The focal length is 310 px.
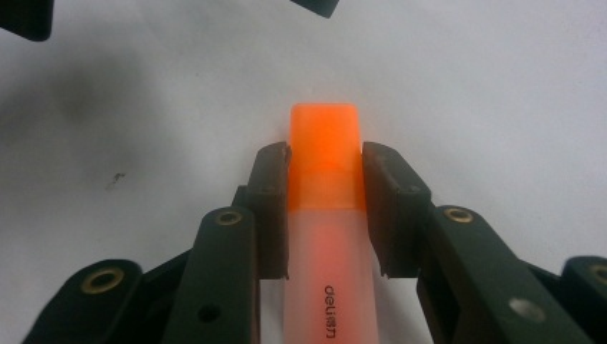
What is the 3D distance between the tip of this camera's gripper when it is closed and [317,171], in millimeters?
28

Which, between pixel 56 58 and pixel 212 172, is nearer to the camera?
pixel 212 172

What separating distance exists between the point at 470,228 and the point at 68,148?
0.138 metres

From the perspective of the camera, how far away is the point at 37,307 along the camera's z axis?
93 mm

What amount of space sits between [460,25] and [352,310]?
14.7 centimetres

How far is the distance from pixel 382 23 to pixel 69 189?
0.152m

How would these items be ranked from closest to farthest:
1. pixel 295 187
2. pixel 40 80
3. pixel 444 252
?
pixel 444 252 → pixel 295 187 → pixel 40 80

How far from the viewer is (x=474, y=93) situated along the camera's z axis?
5.14 inches

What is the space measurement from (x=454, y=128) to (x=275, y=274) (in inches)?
3.60

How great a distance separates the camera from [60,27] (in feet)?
0.493

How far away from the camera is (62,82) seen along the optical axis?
0.134 m

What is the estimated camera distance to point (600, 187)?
0.362ft

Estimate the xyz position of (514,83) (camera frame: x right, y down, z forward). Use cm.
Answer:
(9.1, -3.8, 13.3)

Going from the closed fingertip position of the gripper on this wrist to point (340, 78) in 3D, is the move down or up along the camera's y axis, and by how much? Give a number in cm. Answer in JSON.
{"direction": "up", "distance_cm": 4.7}

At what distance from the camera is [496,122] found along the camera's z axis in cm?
12.4

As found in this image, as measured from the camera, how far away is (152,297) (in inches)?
2.45

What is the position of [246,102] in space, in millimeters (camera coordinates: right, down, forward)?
(-23, -29, 129)

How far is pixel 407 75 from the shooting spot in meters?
0.136

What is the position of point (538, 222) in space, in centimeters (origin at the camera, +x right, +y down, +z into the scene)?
(8.0, 1.7, 10.4)

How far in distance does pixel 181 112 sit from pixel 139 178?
0.103 ft

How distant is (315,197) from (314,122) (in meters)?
0.024

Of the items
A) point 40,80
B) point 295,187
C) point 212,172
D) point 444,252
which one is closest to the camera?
point 444,252

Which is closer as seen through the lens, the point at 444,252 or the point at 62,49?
the point at 444,252

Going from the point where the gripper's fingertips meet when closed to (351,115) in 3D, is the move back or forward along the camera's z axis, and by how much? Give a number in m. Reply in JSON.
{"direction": "back", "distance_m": 0.018}

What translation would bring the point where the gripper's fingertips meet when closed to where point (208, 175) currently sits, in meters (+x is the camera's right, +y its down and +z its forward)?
(-0.043, -0.005, 0.001)

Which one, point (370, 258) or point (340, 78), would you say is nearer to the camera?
point (370, 258)

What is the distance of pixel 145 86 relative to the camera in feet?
0.436
